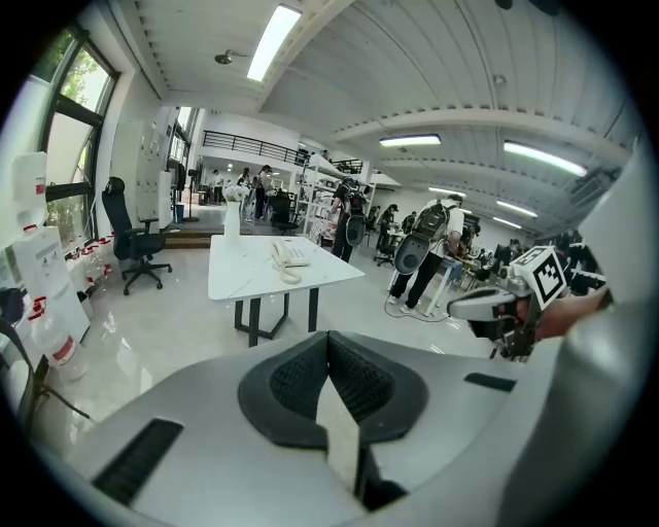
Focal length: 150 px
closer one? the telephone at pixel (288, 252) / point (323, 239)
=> The telephone at pixel (288, 252)
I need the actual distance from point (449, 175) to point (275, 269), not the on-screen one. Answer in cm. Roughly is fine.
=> 557 centimeters
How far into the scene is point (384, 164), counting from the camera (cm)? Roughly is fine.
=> 440 centimeters
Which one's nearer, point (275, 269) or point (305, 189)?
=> Point (275, 269)
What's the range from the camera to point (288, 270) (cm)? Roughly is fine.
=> 67 centimeters
